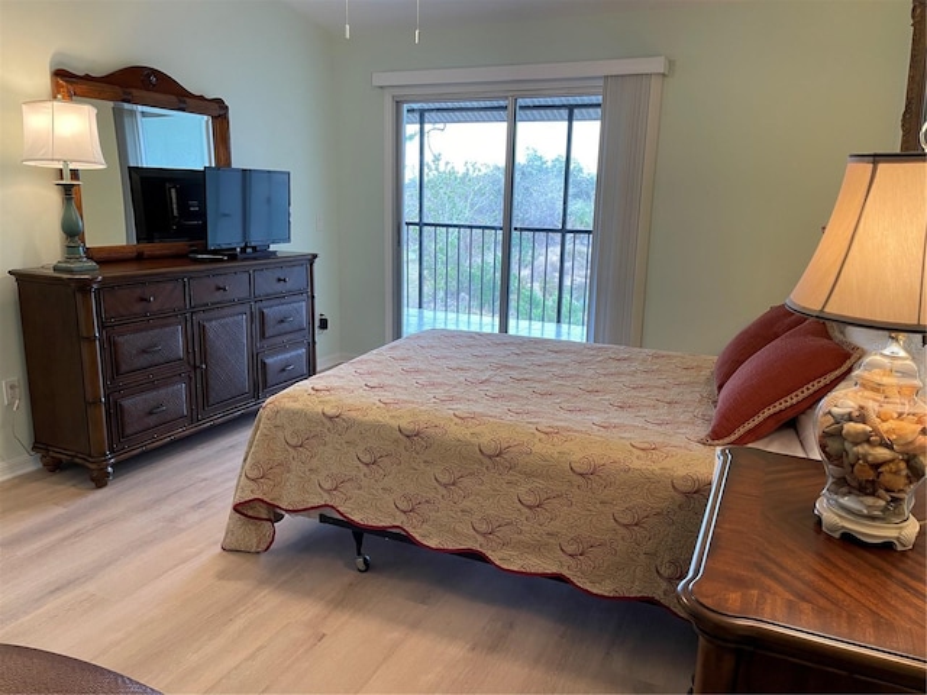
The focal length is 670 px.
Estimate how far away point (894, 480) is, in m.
1.130
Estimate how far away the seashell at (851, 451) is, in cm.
114.8
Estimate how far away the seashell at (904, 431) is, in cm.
110.8
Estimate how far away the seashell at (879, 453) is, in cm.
112.6
